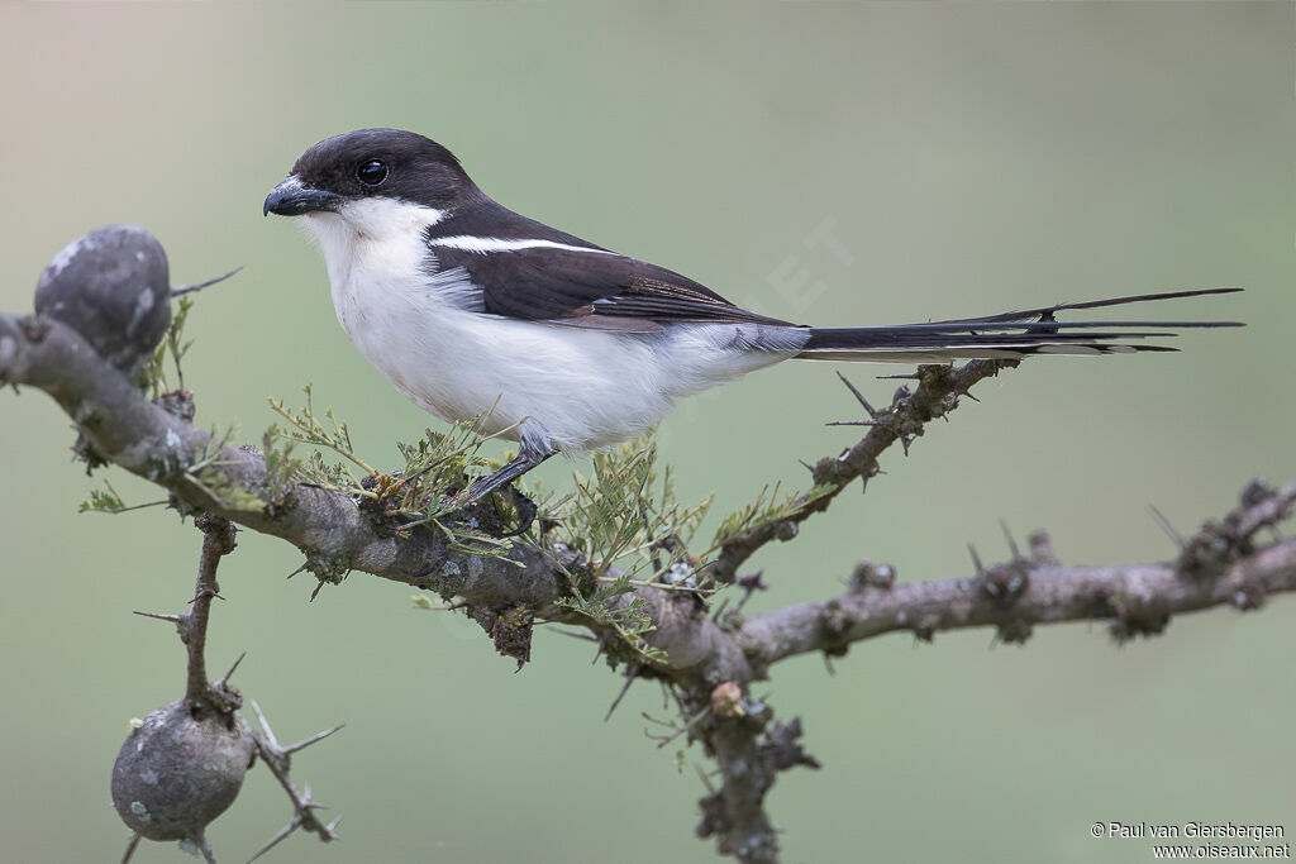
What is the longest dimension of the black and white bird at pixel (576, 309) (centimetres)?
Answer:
Best guess, 19.5 cm.
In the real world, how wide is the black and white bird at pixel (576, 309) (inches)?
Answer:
Around 1.8 in across.
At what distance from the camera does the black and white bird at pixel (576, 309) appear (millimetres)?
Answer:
Somewhere near 324 mm.
